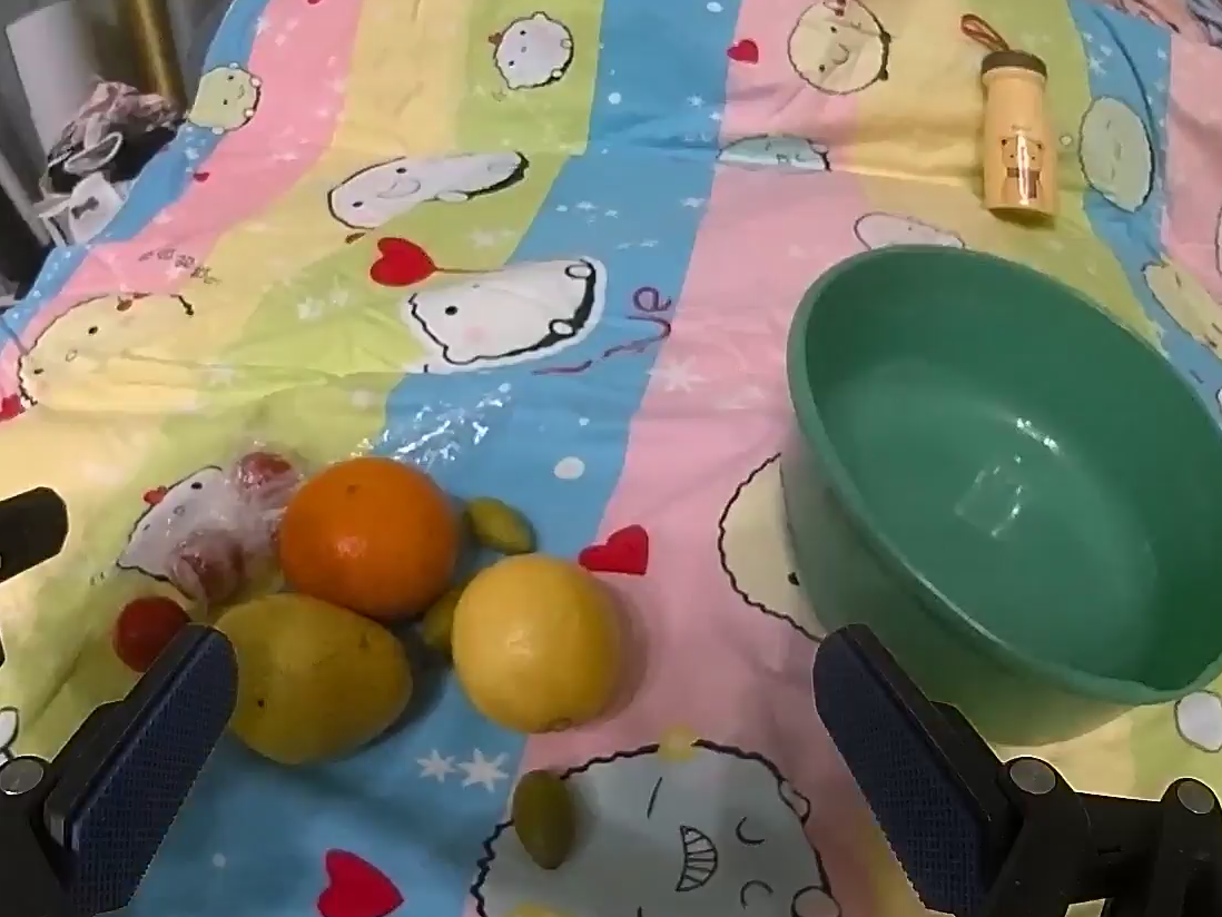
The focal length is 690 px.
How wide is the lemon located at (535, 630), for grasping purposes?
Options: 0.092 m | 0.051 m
0.051 m
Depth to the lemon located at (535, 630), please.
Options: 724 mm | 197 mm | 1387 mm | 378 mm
197 mm
